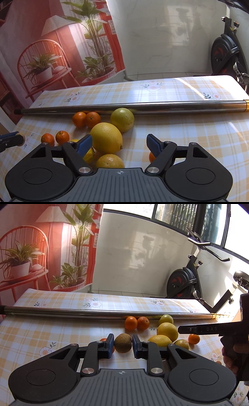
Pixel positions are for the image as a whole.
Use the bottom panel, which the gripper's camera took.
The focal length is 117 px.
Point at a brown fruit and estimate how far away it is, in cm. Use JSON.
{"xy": [123, 345], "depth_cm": 13.3}
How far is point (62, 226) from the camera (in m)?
0.588
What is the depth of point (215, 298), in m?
1.001
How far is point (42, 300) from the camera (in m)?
0.349
